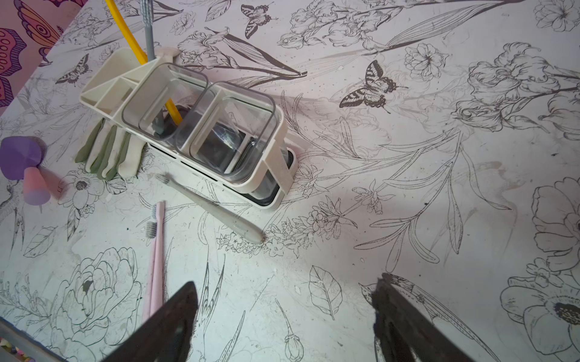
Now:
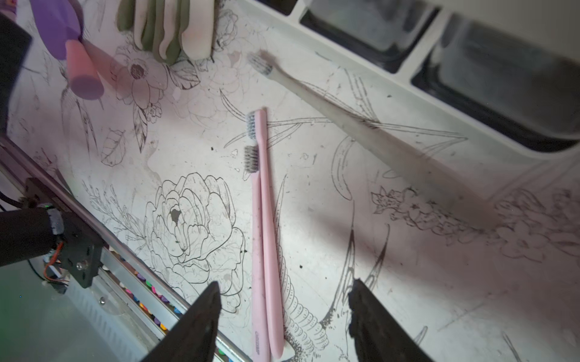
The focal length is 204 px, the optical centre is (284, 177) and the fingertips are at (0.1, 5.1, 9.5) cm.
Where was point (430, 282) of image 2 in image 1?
[244, 282]
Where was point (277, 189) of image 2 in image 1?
[167, 247]
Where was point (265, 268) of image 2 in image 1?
[152, 302]
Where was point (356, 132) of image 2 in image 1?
[208, 209]
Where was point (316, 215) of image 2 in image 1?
[189, 258]
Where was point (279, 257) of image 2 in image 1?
[164, 294]
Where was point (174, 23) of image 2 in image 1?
[115, 159]
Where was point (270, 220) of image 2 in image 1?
[160, 268]
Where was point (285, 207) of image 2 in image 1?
[171, 257]
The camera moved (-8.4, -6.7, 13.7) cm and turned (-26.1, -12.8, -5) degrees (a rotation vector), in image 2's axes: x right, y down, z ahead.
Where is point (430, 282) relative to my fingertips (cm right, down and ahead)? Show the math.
Same point in image 1: (244, 282)
Lens distortion: small
Corrected for the turn = (244, 282) rotated by (26.1, 12.8, 5) degrees = (289, 178)
Shift in x = 289 - 430 = -141 px
Pixels from centre = 289 - 284 = 5 px
Depth = (focal length * move right - pixels from centre * move ahead) / shift = (204 * (-8.4) - 5 * 13.7) / (-141) = (-1713.6 - 68.5) / (-141) = -1782.1 / (-141) = 12.6 cm
Right of the camera: about 9.0 cm
Down from the camera: about 6.1 cm
From the fingertips = (right, down, depth) - fingertips = (9.0, 6.1, 12.6) - (0.1, 5.1, 9.5) = (8.9, 1.0, 3.1) cm
Between the fingers? no
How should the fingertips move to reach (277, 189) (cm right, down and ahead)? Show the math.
Same point in image 1: (167, 247)
Lens distortion: small
Corrected for the turn = (167, 247) rotated by (26.1, 12.8, 5) degrees = (224, 142)
Shift in x = 224 - 277 = -53 px
Pixels from centre = 224 - 284 = -60 px
Depth = (focal length * move right - pixels from centre * move ahead) / shift = (204 * (-8.4) - (-60) * 13.7) / (-53) = (-1713.6 - (-822)) / (-53) = -891.6 / (-53) = 16.8 cm
Right of the camera = (x - centre x) * depth / focal length = (277 - 284) * 16.8 / 204 = -0.6 cm
Down from the camera = (y - centre y) * depth / focal length = (189 - 177) * 16.8 / 204 = 1.0 cm
From the fingertips = (right, down, depth) - fingertips = (-0.6, 1.0, 16.8) - (0.1, 5.1, 9.5) = (-0.7, -4.1, 7.3) cm
Between the fingers? no
